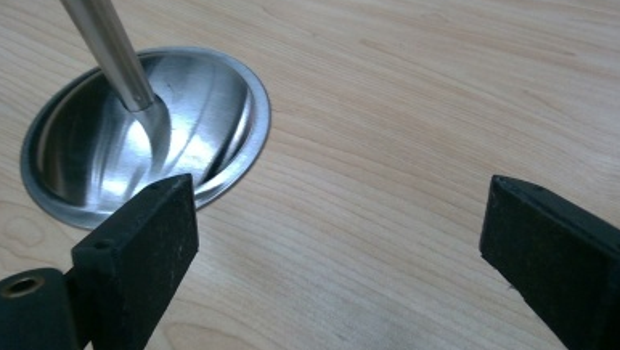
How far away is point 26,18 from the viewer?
0.929 feet

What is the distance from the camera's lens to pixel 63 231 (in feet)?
0.572

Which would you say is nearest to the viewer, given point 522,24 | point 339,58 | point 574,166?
point 574,166

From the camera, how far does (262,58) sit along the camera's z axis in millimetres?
253

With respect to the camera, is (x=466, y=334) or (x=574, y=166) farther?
(x=574, y=166)

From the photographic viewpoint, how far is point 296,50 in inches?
10.17

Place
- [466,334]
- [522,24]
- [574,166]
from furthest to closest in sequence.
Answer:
[522,24] > [574,166] > [466,334]

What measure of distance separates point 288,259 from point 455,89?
15.9 cm

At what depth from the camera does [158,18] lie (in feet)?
0.934

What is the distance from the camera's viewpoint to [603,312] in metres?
0.064

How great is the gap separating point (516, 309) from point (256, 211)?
0.127 m

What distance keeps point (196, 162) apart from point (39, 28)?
206 mm

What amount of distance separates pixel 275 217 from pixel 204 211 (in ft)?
0.122

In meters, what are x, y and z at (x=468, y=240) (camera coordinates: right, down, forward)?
(0.077, 0.032, 0.171)

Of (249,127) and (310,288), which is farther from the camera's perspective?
(249,127)

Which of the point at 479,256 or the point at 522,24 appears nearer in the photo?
the point at 479,256

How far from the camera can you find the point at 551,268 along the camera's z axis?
0.074 m

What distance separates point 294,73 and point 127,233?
7.76 inches

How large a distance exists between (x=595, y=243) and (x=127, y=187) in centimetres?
19.5

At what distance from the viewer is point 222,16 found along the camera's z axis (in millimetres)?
285

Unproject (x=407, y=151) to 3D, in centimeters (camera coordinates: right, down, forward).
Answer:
(5.6, -1.4, 20.3)

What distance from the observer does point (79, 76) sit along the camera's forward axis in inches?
9.07

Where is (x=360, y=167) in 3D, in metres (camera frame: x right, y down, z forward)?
(0.028, -0.004, 0.197)
